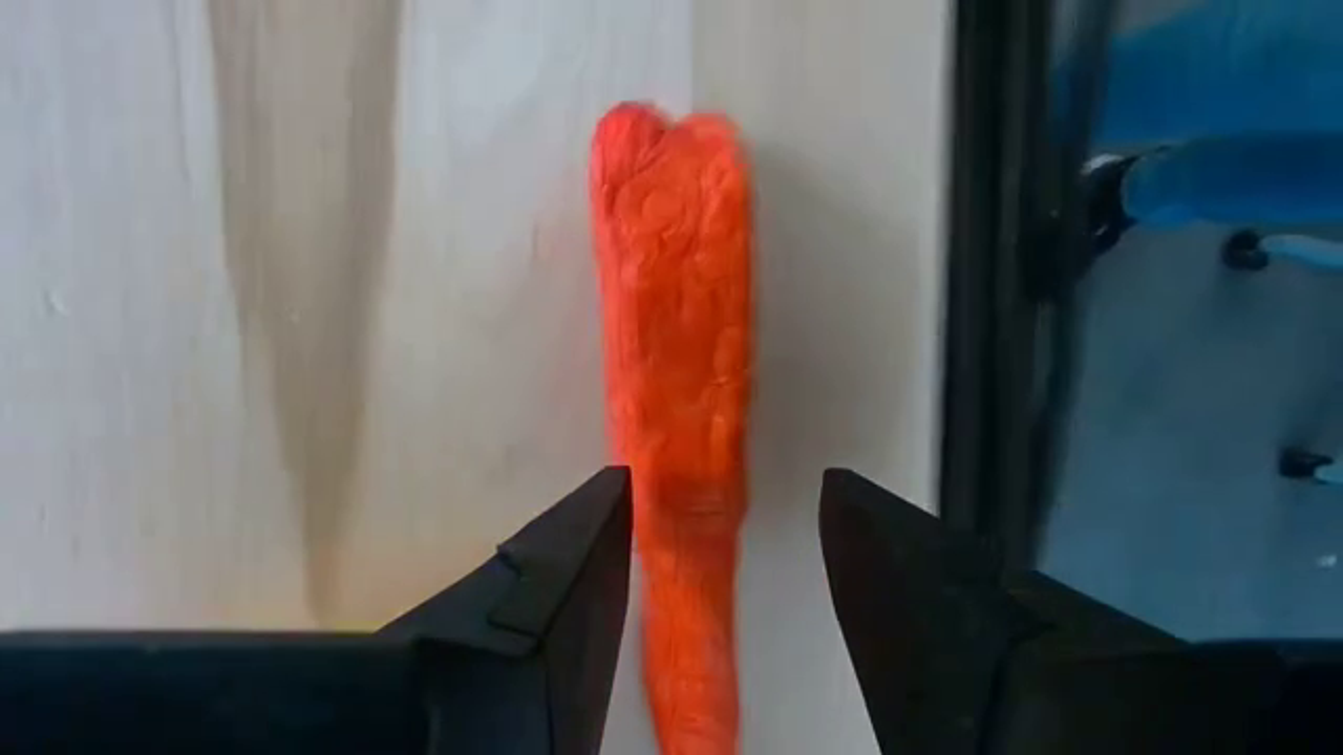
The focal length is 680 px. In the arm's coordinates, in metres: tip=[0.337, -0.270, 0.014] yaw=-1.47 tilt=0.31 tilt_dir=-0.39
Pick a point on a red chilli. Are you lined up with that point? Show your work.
Red chilli: pixel (676, 399)
Going straight down, the gripper lands at: (727, 489)
Offset right in the picture ~ -0.009 m
Offset up in the picture ~ 0.016 m
Picture right, in the arm's axes = (cos(yaw), sin(yaw)) = (cos(-1.47), sin(-1.47)) = (0.101, -0.995)
Picture up, in the arm's axes = (-sin(yaw), cos(yaw)) = (0.995, 0.101)
Move = offset right * picture right + offset up * picture up = -0.009 * (0.101, -0.995) + 0.016 * (0.995, 0.101) = (0.015, 0.011) m
Target = tip + move = (0.337, -0.270) + (0.015, 0.011) = (0.352, -0.259) m
Distance to move = sqrt(0.015**2 + 0.011**2) = 0.019 m
Lined up (within 0.02 m)? 0.019 < 0.02, so yes
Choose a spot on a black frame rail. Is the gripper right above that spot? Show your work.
Black frame rail: pixel (987, 315)
Going straight down, the gripper lands at: (727, 489)
Offset right in the picture ~ 0.055 m
Offset up in the picture ~ 0.031 m
Picture right, in the arm's axes = (cos(yaw), sin(yaw)) = (cos(-1.47), sin(-1.47)) = (0.101, -0.995)
Picture up, in the arm's axes = (-sin(yaw), cos(yaw)) = (0.995, 0.101)
Move = offset right * picture right + offset up * picture up = 0.055 * (0.101, -0.995) + 0.031 * (0.995, 0.101) = (0.036, -0.052) m
Target = tip + move = (0.337, -0.270) + (0.036, -0.052) = (0.373, -0.322) m
Distance to move = sqrt(0.036**2 + (-0.052)**2) = 0.063 m
Lined up (within 0.02 m)? 0.063 >= 0.02, so no
